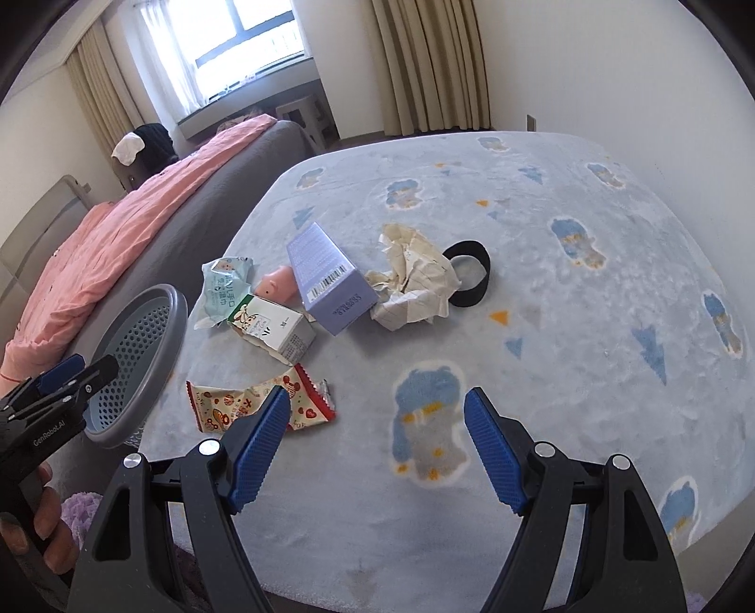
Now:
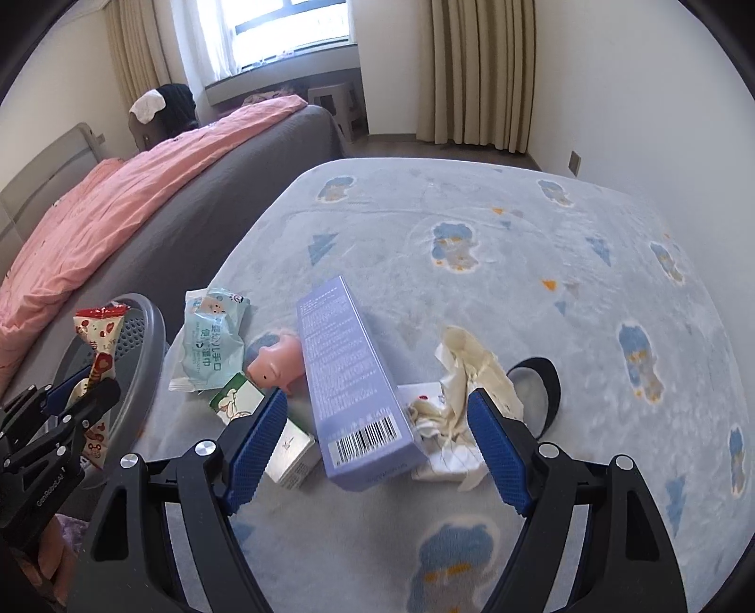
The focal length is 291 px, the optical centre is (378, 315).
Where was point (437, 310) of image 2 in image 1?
hidden
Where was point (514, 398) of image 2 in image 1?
[439, 254]
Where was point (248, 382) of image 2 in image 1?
[255, 297]
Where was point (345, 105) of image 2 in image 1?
[313, 117]
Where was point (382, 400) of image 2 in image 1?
[339, 259]
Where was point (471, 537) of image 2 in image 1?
[438, 378]
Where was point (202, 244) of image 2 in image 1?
[205, 249]
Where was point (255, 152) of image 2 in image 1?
[239, 168]
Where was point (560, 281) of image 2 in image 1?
[492, 199]
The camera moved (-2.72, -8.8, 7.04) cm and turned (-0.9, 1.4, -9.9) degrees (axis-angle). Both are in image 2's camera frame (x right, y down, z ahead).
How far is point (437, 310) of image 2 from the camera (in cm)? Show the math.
In image 1: hidden, so can't triangulate
Estimated depth: about 24.3 cm
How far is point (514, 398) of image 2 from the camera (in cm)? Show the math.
In image 1: (439, 254)
Lens distortion: too large to triangulate
Estimated depth: about 14.5 cm
